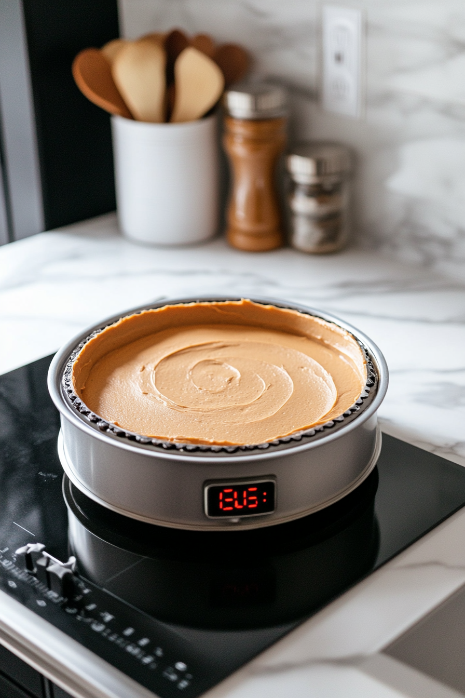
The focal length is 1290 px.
Estimate the glass spice jar's real width, not how big it looks in the image. No need to be exact. Say it as you would aloud.
six centimetres

Estimate the wooden spoon at pixel <141, 79>'s real width, not how big it looks in the image. No need to be exact. Say it as you would aloud.
five centimetres

Estimate the round metal baking pan's real width, not how big it looks in the image. No need to be exact. Say it as you would aloud.
twenty-three centimetres

Please estimate the real-world length of the wooden pepper grinder, taking its longest visible dimension. No need to be exact. Say it as you would aloud.
seventeen centimetres

